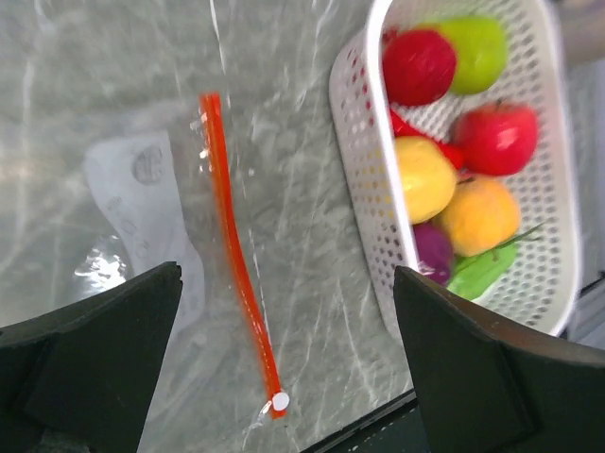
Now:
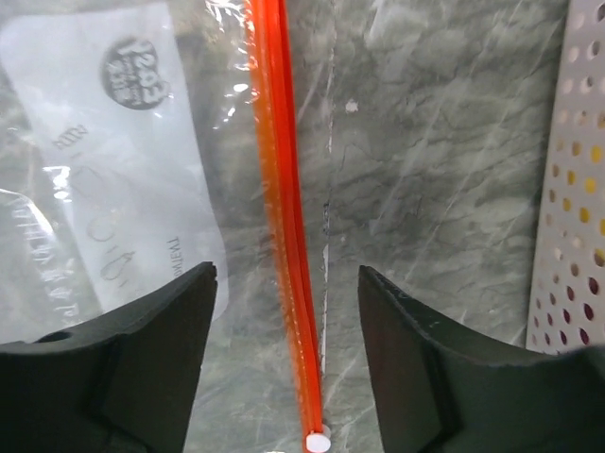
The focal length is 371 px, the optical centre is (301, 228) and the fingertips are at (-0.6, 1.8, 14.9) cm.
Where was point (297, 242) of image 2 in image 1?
[238, 253]
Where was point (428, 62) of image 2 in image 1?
[282, 146]
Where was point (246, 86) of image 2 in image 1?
[202, 166]
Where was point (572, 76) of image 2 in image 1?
[344, 144]
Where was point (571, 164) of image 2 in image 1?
[357, 180]
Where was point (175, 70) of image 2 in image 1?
[169, 162]
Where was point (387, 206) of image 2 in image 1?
[281, 223]
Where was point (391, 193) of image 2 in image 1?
[281, 215]
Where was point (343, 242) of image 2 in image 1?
[263, 249]
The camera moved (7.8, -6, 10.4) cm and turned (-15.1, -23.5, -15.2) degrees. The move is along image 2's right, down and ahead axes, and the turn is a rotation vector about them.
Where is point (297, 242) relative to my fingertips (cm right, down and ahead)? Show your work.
Match in image 1: (238, 253)
Lens distortion: small
Without the rotation = (238, 253) rotated by (15.1, 23.5, 15.2) degrees = (401, 156)
Parallax in x = 401 - 297 = 104 px
Pixels from centre = 401 - 301 = 100 px
Depth = (focal length * move right - pixels from centre * move ahead) / parallax = (371 * 7.8 - 100 * 10.4) / 104 = (2893.8 - 1040) / 104 = 1853.8 / 104 = 17.8 cm
Right of the camera = (x - centre x) * depth / focal length = (297 - 301) * 17.8 / 371 = -0.2 cm
Down from the camera = (y - centre y) * depth / focal length = (242 - 228) * 17.8 / 371 = 0.7 cm
Offset = (right, down, depth) - fingertips = (-0.2, 0.7, 17.8) - (-0.6, 1.8, 14.9) = (0.4, -1.1, 2.9) cm
Between the fingers? no
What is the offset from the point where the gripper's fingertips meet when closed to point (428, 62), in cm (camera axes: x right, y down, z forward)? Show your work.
Match in image 1: (282, 146)
Lens distortion: small
Without the rotation = (282, 146) rotated by (15.1, 23.5, 15.2) degrees = (489, 42)
Parallax in x = 489 - 428 = 61 px
Pixels from centre = 489 - 301 = 188 px
Depth = (focal length * move right - pixels from centre * move ahead) / parallax = (371 * 7.8 - 188 * 10.4) / 61 = (2893.8 - 1955.2) / 61 = 938.6 / 61 = 15.4 cm
Right of the camera = (x - centre x) * depth / focal length = (428 - 301) * 15.4 / 371 = 5.3 cm
Down from the camera = (y - centre y) * depth / focal length = (62 - 228) * 15.4 / 371 = -6.9 cm
Offset = (right, down, depth) - fingertips = (5.3, -6.9, 15.4) - (-0.6, 1.8, 14.9) = (5.9, -8.7, 0.5) cm
Between the fingers? no
